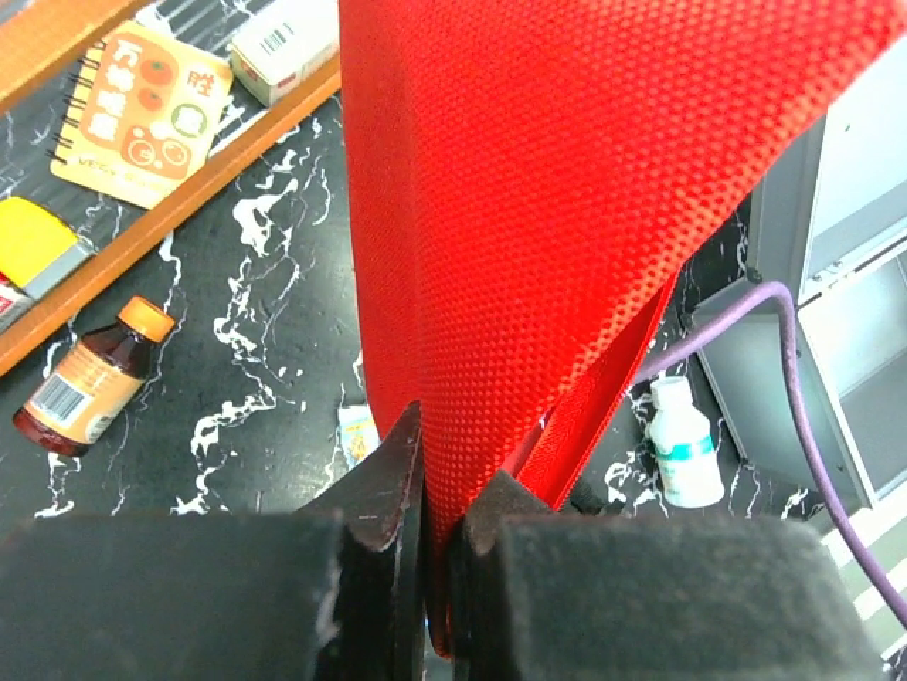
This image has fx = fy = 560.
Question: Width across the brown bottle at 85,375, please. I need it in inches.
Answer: 1.7 in.

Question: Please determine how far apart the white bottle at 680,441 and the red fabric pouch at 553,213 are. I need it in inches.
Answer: 16.2 in.

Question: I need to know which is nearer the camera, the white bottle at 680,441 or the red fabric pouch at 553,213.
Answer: The red fabric pouch.

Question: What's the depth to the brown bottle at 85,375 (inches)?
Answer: 12.5 in.

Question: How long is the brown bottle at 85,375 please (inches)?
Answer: 3.9 in.

